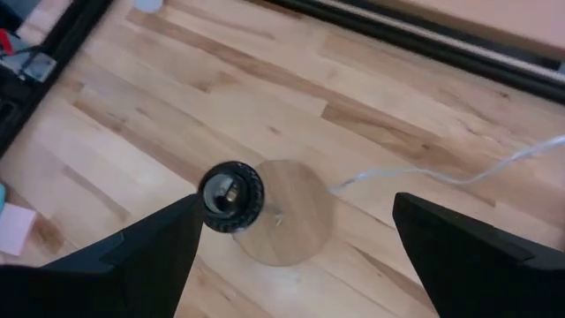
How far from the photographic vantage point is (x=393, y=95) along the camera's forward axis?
421mm

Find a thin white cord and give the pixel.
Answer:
(441, 175)

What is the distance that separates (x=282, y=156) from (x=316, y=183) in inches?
2.60

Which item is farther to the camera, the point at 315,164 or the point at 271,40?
the point at 271,40

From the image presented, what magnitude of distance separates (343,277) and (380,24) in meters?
0.382

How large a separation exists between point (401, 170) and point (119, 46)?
0.580 meters

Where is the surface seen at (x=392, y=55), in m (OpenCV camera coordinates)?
(0.171, -0.157, 0.438)

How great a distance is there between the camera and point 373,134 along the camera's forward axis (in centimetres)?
41.3

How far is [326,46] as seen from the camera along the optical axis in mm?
468

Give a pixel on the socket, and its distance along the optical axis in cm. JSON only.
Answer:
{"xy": [231, 196], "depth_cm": 21.2}

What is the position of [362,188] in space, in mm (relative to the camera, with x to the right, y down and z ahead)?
(113, 43, 397)

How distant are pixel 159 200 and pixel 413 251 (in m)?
0.444

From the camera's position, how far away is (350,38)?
1.515 ft

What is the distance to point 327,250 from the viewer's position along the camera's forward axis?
1.269 ft

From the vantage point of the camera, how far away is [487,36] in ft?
1.389

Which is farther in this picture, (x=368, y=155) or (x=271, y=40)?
(x=271, y=40)

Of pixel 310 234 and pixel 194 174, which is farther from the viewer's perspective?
pixel 194 174

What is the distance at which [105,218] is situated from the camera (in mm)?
479

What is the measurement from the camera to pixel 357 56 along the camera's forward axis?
1.478 ft
